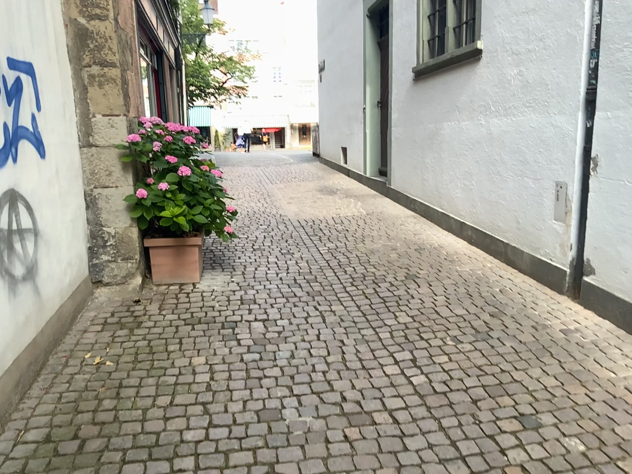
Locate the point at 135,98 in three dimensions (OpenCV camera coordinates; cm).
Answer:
(-134, -106, 403)

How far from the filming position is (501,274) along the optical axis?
4.39m

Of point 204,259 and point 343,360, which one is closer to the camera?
point 343,360

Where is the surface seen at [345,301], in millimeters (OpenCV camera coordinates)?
(261, 477, 3928)

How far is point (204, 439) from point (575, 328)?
234cm

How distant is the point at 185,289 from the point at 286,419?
79.4 inches

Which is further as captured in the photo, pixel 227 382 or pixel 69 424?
pixel 227 382

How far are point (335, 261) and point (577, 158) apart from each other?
2192 millimetres

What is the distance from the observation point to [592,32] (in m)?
3.37

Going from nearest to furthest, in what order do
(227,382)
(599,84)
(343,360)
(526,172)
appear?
(227,382) → (343,360) → (599,84) → (526,172)

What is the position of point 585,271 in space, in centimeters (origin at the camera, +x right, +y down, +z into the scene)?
(187, 23, 358)

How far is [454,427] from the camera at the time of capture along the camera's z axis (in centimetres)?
239

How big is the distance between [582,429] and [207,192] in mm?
3036

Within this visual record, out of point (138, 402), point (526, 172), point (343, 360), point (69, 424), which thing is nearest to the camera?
point (69, 424)

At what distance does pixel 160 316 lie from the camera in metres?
3.64

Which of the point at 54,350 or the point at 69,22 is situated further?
the point at 69,22

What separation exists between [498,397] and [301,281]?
6.83 feet

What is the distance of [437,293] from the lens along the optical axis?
158 inches

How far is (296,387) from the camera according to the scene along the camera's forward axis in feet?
9.01

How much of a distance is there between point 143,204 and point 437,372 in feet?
8.04

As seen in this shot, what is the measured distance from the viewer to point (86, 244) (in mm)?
3883

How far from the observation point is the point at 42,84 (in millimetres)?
3113

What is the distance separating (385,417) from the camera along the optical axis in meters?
2.48
